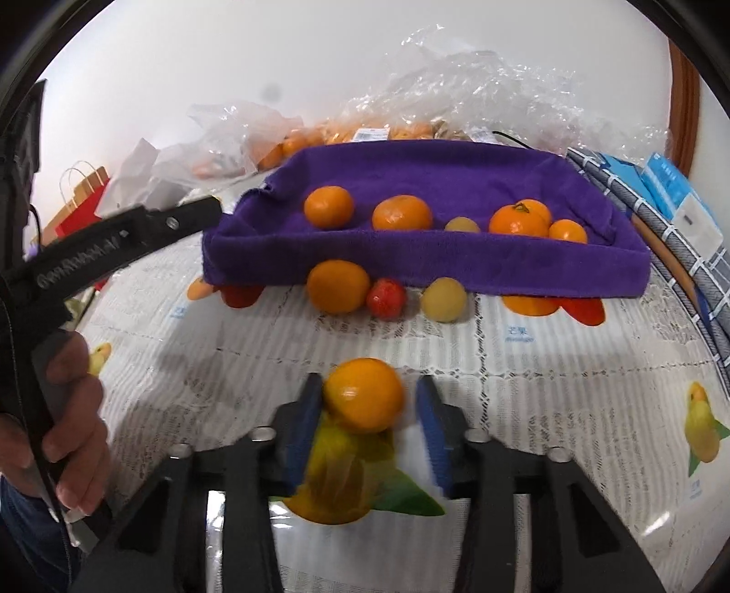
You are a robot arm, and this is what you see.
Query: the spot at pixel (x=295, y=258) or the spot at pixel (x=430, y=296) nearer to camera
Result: spot at pixel (x=430, y=296)
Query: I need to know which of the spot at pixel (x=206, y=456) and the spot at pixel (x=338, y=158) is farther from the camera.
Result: spot at pixel (x=338, y=158)
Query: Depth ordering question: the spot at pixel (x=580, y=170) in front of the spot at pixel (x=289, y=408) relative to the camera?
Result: No.
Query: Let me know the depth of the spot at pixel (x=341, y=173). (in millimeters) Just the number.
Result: 298
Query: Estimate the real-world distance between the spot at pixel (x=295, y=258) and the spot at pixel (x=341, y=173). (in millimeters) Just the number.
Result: 178
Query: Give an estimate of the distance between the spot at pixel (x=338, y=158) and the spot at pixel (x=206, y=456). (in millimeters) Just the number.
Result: 325
